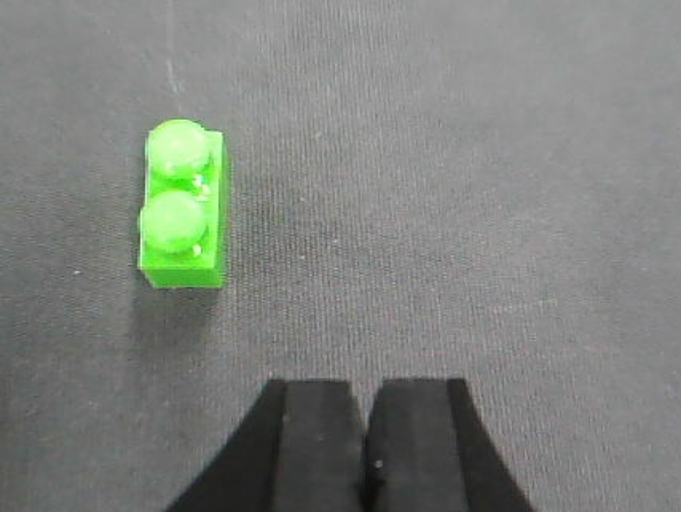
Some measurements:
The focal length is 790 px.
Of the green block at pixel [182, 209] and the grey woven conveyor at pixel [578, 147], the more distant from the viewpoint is the grey woven conveyor.
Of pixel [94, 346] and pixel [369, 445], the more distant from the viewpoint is pixel [94, 346].
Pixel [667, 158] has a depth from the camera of 15.4 in.
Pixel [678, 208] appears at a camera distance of 15.1 in.
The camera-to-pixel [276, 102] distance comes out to 15.1 in.
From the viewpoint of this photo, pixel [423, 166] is 15.0 in away.
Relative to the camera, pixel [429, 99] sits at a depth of 15.4 in.
